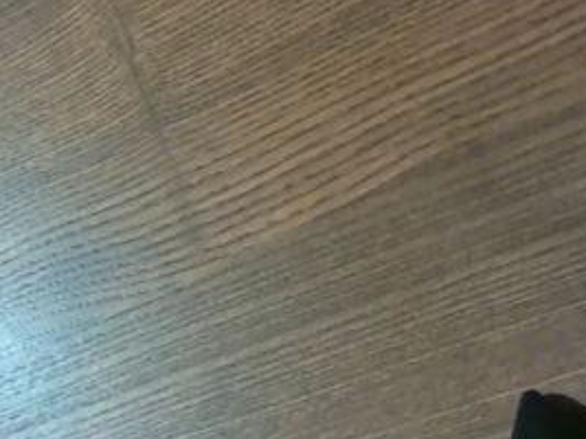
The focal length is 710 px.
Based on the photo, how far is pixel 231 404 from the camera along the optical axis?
22.0 cm

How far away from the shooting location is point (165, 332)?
22.2 cm

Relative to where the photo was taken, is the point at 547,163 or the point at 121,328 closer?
the point at 547,163

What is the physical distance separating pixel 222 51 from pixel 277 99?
0.075 ft

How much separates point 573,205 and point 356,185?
5.7cm

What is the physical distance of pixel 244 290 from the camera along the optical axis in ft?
0.714

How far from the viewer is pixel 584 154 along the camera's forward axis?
0.201 metres

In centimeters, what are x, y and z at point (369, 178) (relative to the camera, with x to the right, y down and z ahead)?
(2.1, -1.2, 21.0)

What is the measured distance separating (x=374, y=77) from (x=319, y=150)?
0.026 meters

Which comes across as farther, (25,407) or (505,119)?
(25,407)

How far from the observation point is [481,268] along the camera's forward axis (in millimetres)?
206

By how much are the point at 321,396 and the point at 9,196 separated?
0.119 m

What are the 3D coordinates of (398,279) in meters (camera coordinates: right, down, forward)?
(0.029, 0.017, 0.210)

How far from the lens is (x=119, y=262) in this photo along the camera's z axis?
224 millimetres

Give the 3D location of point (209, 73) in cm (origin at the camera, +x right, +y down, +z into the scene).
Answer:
(-2.6, -4.5, 21.6)

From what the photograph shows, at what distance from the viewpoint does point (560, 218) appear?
0.665 ft

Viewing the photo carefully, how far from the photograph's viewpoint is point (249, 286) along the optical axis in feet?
0.713

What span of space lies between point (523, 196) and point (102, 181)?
0.409 ft

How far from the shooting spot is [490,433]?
208 millimetres

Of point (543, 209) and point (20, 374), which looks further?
point (20, 374)

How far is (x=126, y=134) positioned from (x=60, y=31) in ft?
0.139
